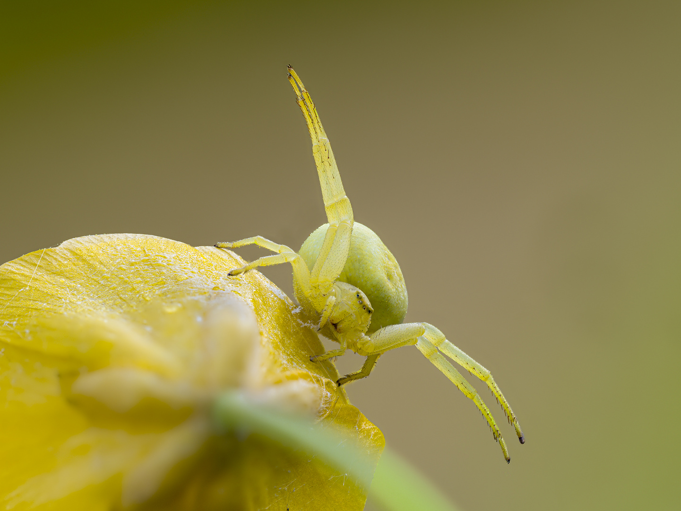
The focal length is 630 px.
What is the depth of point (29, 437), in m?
0.020
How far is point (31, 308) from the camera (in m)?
0.022
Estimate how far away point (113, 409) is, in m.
0.020
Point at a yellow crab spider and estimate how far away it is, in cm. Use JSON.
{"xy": [362, 285], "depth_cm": 2.9}
